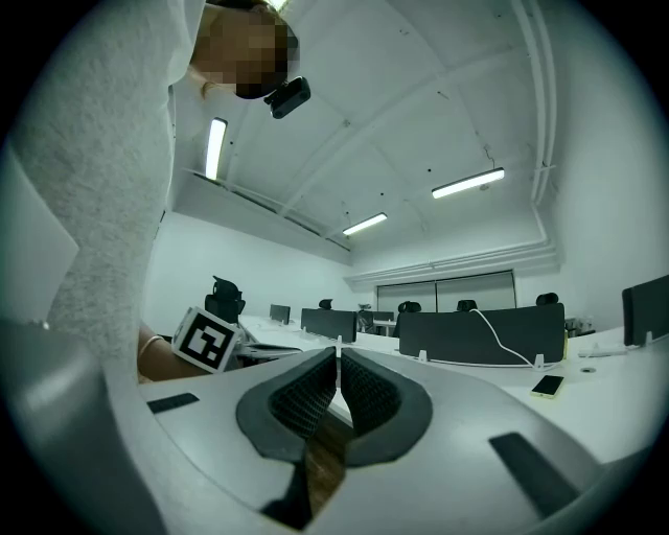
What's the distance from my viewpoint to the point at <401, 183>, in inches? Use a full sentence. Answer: In this image, the depth of the point at <401, 183> is roughly 109.6in.
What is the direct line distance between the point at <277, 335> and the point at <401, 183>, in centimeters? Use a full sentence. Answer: A straight line from the point at <277, 335> to the point at <401, 183> would be 325.6cm long.
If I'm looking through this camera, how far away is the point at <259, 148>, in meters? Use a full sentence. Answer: The distance between the lens and the point at <259, 148> is 2.184m.
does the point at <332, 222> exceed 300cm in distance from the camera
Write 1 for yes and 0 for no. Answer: 1
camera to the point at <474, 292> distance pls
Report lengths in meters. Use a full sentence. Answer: From the lens, the point at <474, 292> is about 2.716m away.
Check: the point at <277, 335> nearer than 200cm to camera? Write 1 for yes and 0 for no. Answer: 1
